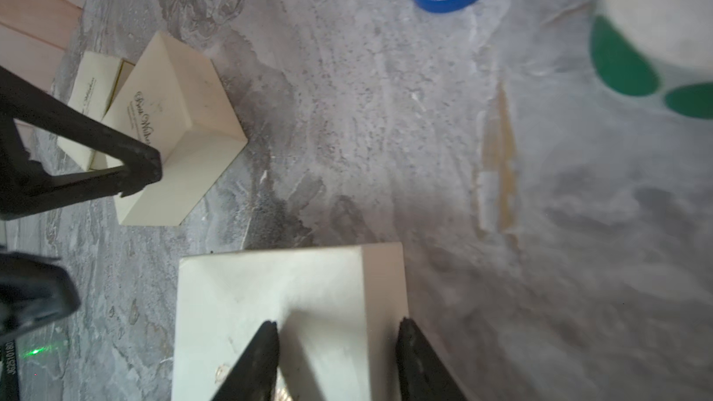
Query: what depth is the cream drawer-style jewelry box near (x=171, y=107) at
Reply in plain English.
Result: Relative to the camera, the cream drawer-style jewelry box near (x=171, y=107) sits at a depth of 16 cm.
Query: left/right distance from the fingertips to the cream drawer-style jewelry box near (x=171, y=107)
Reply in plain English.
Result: The left/right displacement of the cream drawer-style jewelry box near (x=171, y=107) relative to the tool tip is 9 cm to the left.
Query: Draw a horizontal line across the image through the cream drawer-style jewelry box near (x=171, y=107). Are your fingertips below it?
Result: Yes.
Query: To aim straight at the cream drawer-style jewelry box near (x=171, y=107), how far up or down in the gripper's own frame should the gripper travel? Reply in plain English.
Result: From the hand camera's perspective, the cream drawer-style jewelry box near (x=171, y=107) is offset from the gripper centerline by 5 cm up.
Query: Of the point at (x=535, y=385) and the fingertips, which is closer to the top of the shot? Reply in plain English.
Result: The fingertips are closer to the top edge than the point at (x=535, y=385).
